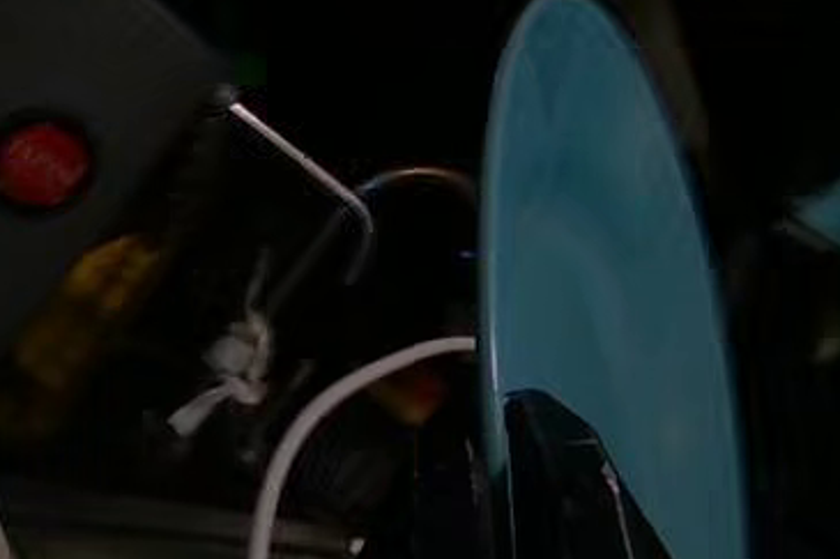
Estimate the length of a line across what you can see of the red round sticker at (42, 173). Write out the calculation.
Physical span ≈ 3.4 cm
Endpoints: (42, 123), (42, 208)
Span in the image = 208 - 123 = 85 px
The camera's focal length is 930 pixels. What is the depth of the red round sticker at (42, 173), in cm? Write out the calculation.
Distance from the camera = focal length * physical span / span in the image = 930 * 3.4 / 85 = 37.2 cm
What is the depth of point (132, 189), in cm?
40.3
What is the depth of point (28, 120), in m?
0.35
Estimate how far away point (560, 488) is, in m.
0.08
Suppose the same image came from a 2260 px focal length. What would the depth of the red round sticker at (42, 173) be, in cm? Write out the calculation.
Distance from the camera = focal length * physical span / span in the image = 2260 * 3.4 / 85 = 90.4 cm
